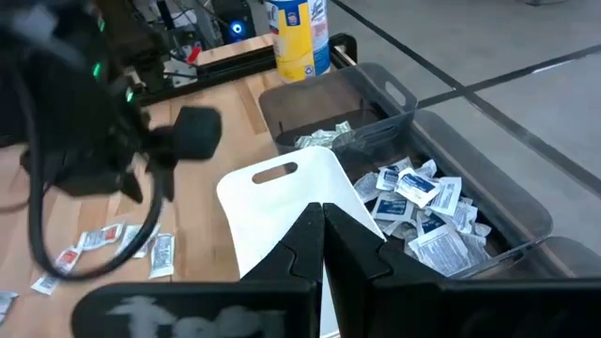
Of the two, point 162,88 and point 504,98, the farther is point 504,98.
Seen from the camera, point 255,78 lies at a depth of 65.1cm.
Comparing point 485,30 and point 528,238, the more distant object is point 485,30.
Between point 430,210 and point 522,40, the one closer to the camera is point 430,210.
A straight line from point 430,210 to point 504,98 would be 190.9cm long.
